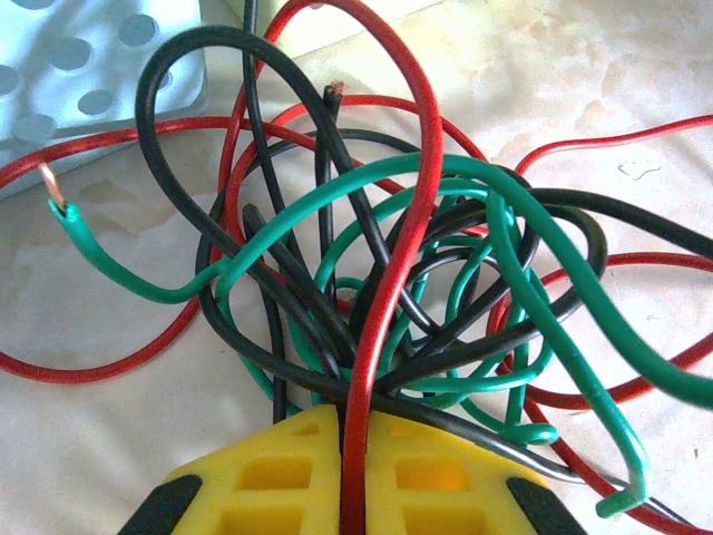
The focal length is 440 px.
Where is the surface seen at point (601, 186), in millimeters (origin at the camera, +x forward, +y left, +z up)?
(151, -88, 29)

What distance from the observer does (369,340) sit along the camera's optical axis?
0.215 ft

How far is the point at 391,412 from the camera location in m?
0.08

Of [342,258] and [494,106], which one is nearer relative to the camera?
[342,258]

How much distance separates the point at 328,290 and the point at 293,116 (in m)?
0.06

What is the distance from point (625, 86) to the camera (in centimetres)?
17.0

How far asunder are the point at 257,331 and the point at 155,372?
0.03 metres

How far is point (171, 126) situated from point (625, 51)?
7.02 inches

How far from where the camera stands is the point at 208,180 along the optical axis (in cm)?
12.9

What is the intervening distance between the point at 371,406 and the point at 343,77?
0.374ft

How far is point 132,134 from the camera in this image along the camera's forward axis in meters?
0.12

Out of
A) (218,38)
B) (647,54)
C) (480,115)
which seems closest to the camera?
(218,38)

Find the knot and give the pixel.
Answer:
(401, 312)

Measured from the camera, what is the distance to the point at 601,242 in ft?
0.27

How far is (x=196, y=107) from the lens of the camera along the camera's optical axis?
128mm

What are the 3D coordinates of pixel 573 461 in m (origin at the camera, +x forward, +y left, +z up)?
(0.111, -0.057, -0.049)

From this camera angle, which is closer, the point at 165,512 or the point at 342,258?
the point at 165,512

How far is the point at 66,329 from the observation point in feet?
0.36
